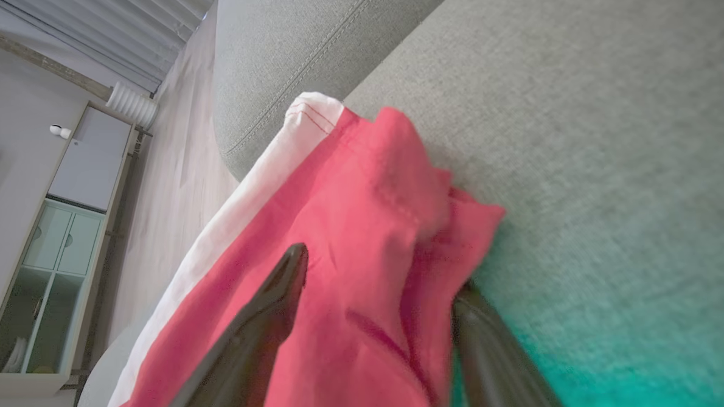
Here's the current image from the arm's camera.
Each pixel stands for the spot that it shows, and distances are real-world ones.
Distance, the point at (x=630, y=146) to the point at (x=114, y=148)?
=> Roughly 2.91 m in a straight line.
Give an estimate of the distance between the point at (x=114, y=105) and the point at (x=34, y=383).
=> Around 2.23 m, point to point.
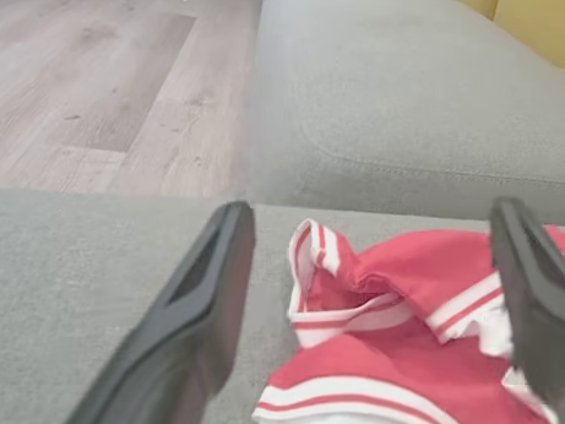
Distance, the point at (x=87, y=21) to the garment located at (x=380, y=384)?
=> Roughly 2.08 m in a straight line.
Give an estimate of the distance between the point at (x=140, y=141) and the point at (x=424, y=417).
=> Around 1.18 m, point to point.
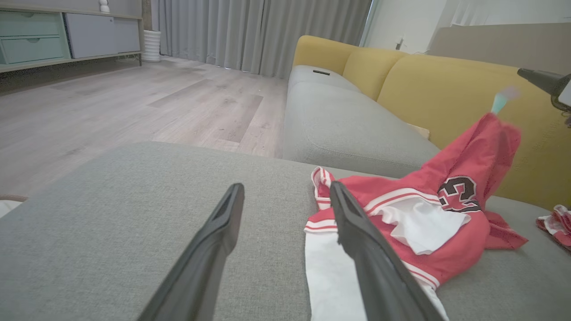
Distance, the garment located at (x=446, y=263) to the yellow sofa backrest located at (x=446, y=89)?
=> Roughly 0.95 m in a straight line.
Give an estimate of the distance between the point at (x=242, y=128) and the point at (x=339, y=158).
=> Around 0.99 m, point to point.
